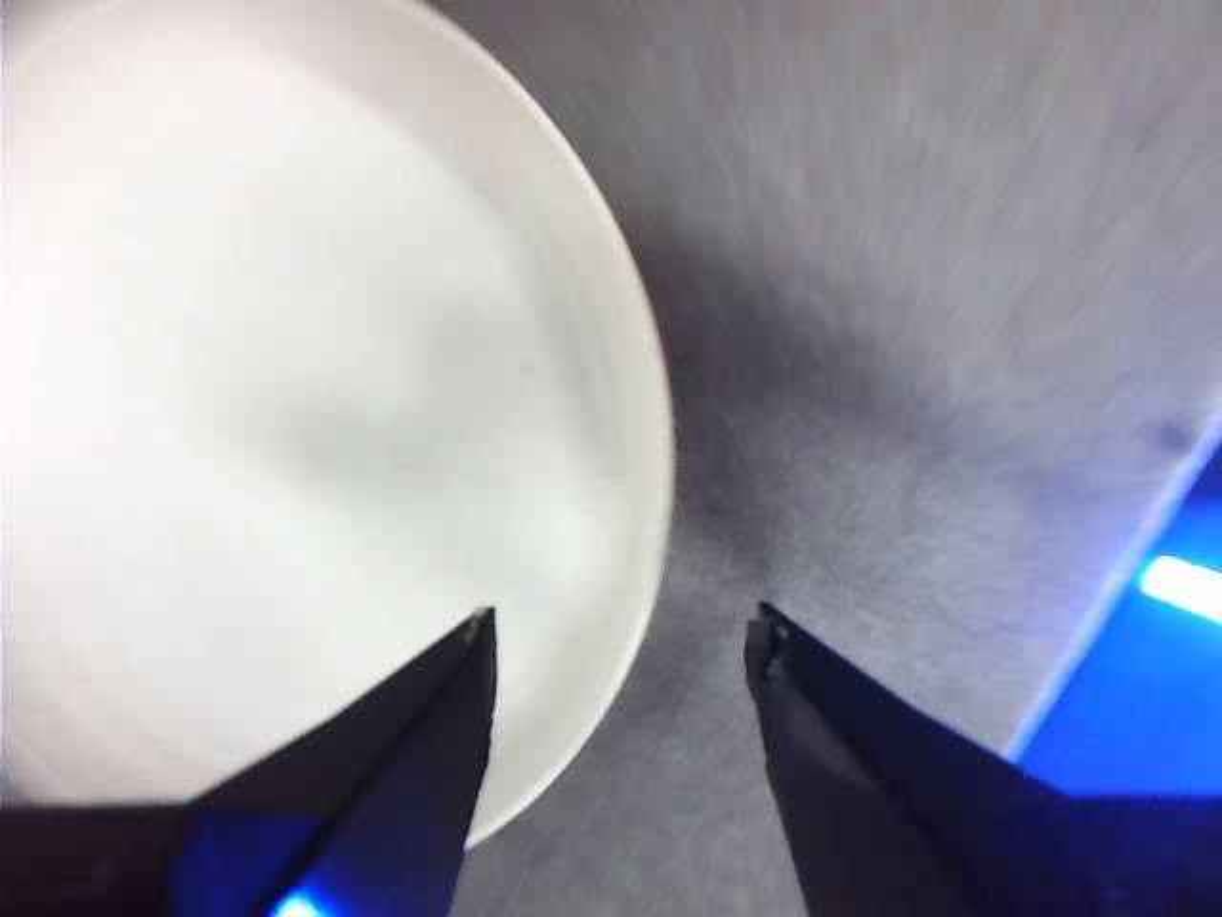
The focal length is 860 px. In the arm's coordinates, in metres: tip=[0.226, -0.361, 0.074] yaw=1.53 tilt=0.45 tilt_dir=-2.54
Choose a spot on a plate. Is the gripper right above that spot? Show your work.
Plate: at (337, 373)
Where the gripper would land: (698, 582)
Gap right in the picture ≈ -0.078 m
Gap up in the picture ≈ 0.047 m
Picture right, in the arm's axes = (cos(yaw), sin(yaw)) = (cos(1.53), sin(1.53)) = (0.041, 0.999)
Picture up, in the arm's axes = (-sin(yaw), cos(yaw)) = (-0.999, 0.041)
Move = gap right * picture right + gap up * picture up = -0.078 * (0.041, 0.999) + 0.047 * (-0.999, 0.041) = (-0.050, -0.076) m
Target = tip + move = (0.226, -0.361) + (-0.050, -0.076) = (0.176, -0.437) m
Length of the move = sqrt((-0.050)^2 + (-0.076)^2) = 0.091 m
Lined up (within 0.02 m)? 0.091 >= 0.02, so no
